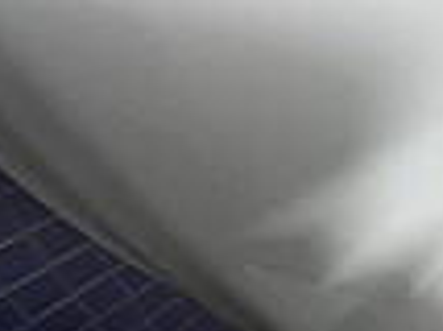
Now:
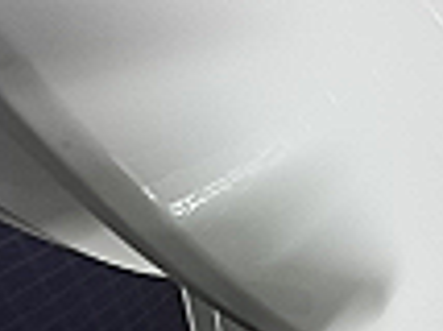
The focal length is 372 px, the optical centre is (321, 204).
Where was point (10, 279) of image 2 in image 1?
[203, 321]
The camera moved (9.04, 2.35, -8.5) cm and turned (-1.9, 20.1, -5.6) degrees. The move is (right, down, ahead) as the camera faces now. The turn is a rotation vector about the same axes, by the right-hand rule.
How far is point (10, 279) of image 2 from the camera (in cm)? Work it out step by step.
In image 1: (203, 321)
Lens distortion: small
Without the rotation = (203, 321) rotated by (1.9, -20.1, 5.6) degrees = (22, 309)
Parallax in y = 309 − 279 = 30 px
Pixels from centre = 309 − 204 = 105 px
Depth = (focal length × move down − pixels from centre × move ahead) / parallax = (372 × 2.35 − 105 × (-8.5)) / 30 = (874.2 − (-892.5)) / 30 = 1766.7 / 30 = 58.9 cm
